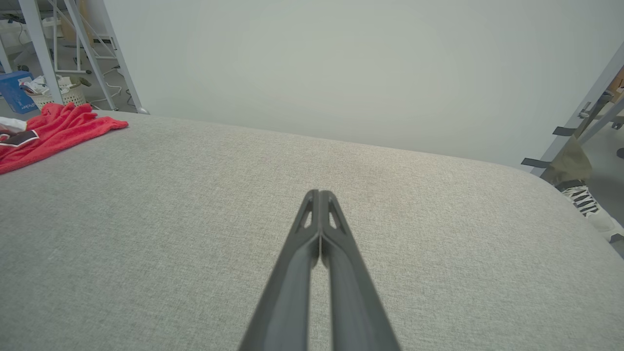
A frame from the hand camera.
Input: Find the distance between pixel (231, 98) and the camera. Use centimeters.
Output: 68.1
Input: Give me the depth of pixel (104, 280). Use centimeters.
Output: 21.4
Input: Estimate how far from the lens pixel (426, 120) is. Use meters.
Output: 0.589
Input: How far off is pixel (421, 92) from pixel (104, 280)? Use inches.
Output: 24.9
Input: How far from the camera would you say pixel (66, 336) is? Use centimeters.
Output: 18.0
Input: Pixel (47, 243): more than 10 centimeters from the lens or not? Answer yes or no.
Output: Yes.
